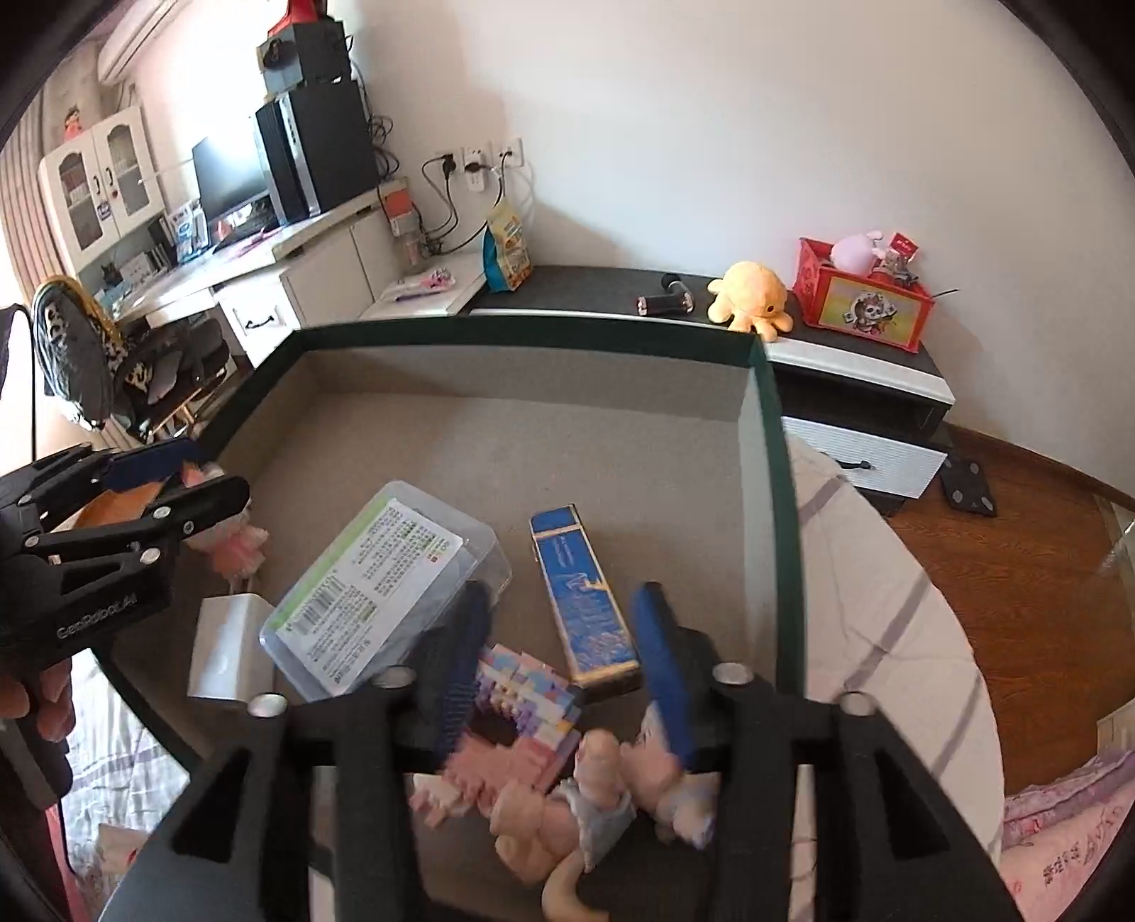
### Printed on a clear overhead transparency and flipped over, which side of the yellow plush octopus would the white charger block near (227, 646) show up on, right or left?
Right.

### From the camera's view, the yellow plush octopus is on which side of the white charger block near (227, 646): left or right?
Right.

